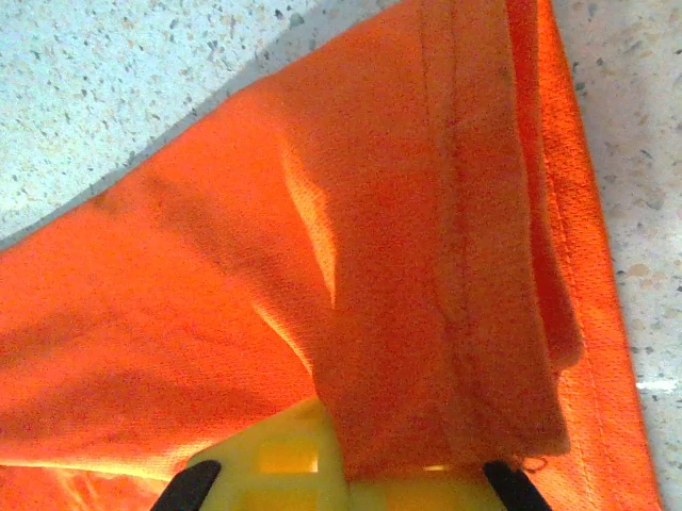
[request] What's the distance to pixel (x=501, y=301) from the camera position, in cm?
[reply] Its depth is about 7.6 cm.
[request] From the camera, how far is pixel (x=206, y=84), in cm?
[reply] 15.3 cm.
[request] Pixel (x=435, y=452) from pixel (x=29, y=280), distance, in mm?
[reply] approx 269 mm
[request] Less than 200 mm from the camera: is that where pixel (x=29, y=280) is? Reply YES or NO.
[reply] NO
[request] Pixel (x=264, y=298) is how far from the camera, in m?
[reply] 0.135 m or so.
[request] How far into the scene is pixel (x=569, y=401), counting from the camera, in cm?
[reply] Roughly 11.5 cm from the viewpoint.
